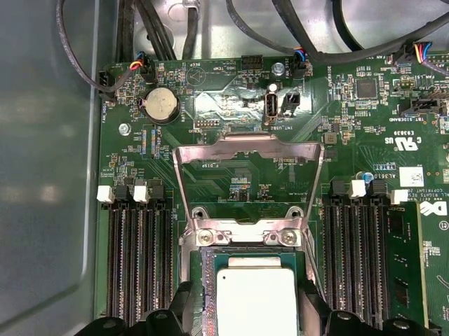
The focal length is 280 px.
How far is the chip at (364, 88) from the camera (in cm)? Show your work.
True size ≈ 1.1 cm
Opposite edges: (356, 88), (376, 88)
Size in pixels = 376 − 356 = 20 px
Distance from the camera = focal length × true size ÷ size in pixels = 280 × 1.1 ÷ 20 = 15.4 cm
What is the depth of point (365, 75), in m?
0.17
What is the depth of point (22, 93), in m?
0.12
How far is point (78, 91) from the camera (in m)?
0.16
